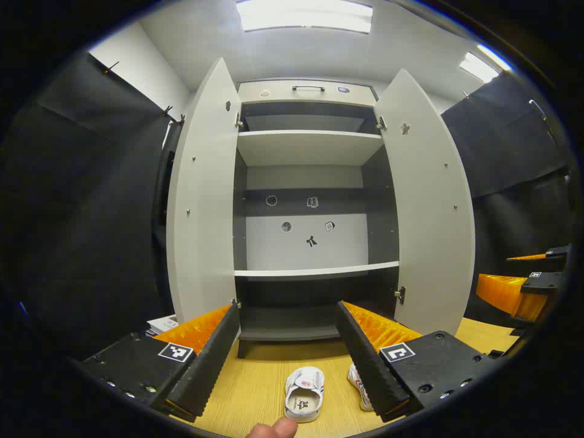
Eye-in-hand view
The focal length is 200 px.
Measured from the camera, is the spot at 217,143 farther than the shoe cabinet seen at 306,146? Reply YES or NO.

NO

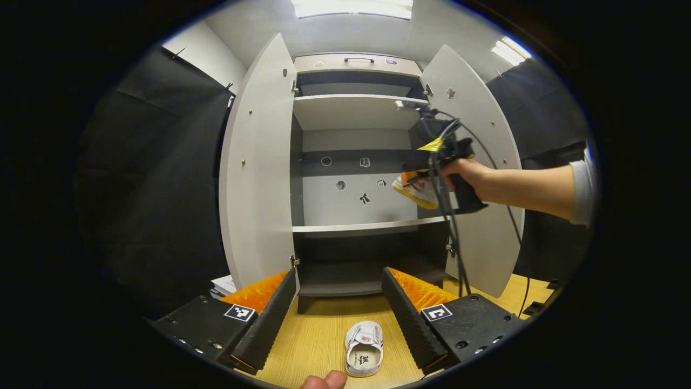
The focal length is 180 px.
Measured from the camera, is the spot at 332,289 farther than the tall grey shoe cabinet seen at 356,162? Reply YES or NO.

NO

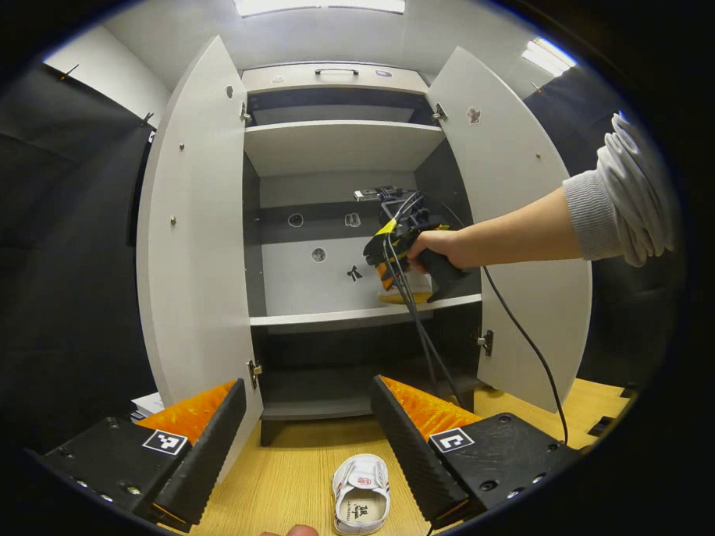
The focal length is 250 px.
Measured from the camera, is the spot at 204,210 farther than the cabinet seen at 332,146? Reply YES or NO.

NO

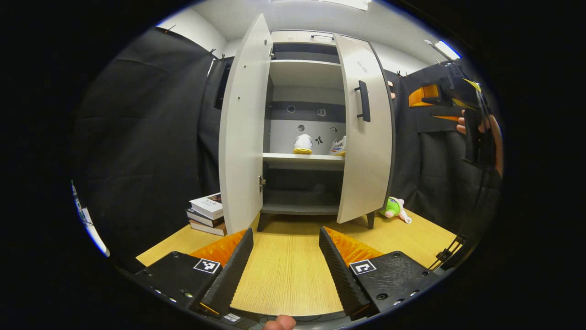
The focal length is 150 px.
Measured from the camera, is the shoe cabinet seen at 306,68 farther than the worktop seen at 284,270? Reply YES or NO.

YES

